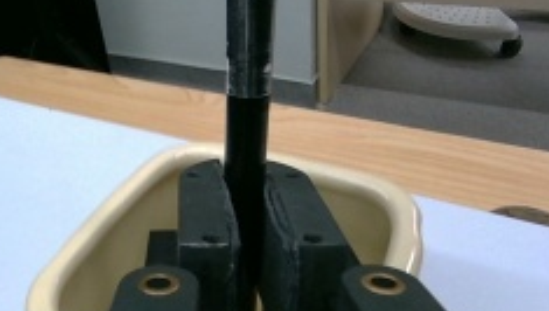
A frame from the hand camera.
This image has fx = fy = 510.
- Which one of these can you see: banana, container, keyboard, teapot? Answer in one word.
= Container
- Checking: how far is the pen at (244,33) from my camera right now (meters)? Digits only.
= 0.082
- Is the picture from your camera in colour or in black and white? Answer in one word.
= Colour
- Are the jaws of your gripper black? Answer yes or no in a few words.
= Yes, they are black.
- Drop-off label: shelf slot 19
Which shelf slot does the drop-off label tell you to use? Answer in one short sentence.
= The label says shelf slot 19.
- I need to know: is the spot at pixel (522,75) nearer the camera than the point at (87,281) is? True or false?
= False.
